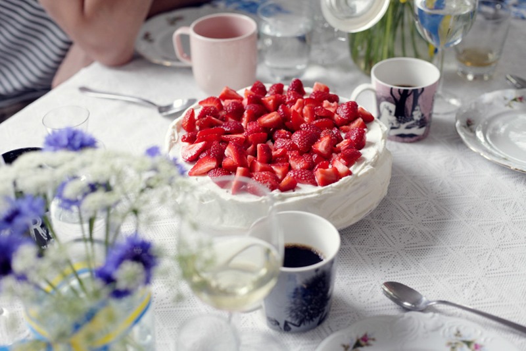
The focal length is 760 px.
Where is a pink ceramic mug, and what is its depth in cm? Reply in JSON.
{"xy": [220, 51], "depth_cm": 101.7}
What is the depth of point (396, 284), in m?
0.78
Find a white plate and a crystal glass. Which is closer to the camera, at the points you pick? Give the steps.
White plate: pixel (163, 33), depth ≈ 117.8 cm
Crystal glass: pixel (227, 253), depth ≈ 65.9 cm
Comparison: 65.9 < 117.8
Answer: crystal glass
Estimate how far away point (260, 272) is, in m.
0.66
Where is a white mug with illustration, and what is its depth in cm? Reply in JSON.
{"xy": [403, 96], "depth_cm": 93.6}
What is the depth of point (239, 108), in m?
0.91
